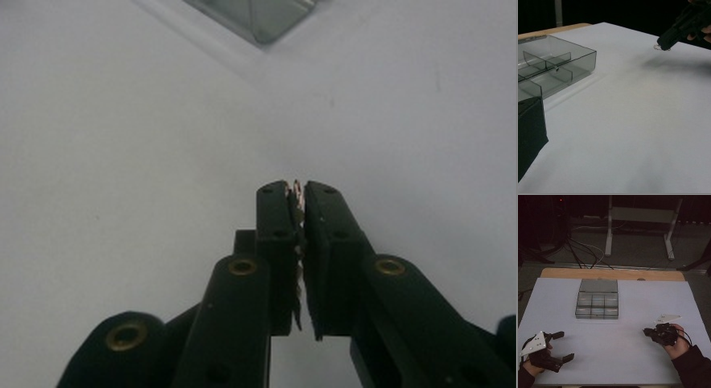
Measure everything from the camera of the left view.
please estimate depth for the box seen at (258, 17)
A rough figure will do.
22 centimeters
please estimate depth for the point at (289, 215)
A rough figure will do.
9 centimeters
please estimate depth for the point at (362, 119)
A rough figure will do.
19 centimeters
